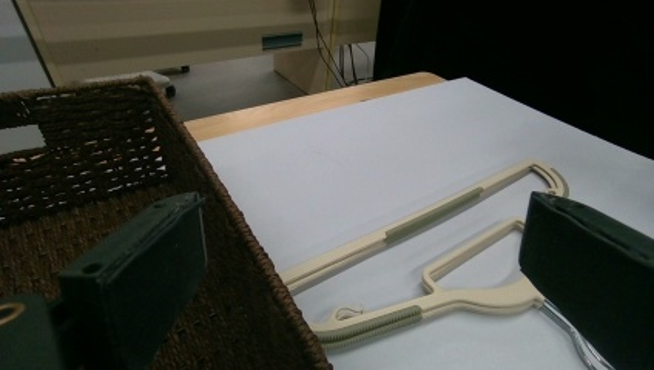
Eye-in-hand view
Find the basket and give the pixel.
(99, 147)

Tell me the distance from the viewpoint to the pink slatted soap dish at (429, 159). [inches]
Pink slatted soap dish not found.

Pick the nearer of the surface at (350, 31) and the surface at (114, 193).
surface at (114, 193)

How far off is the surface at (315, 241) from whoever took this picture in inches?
12.9

